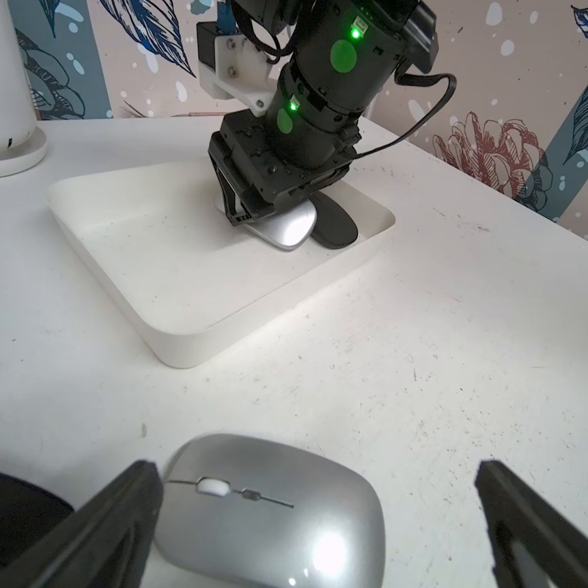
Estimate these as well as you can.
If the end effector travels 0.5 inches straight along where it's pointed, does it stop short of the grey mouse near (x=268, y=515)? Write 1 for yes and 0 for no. 1
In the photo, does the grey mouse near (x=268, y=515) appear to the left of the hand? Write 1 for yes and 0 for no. 1
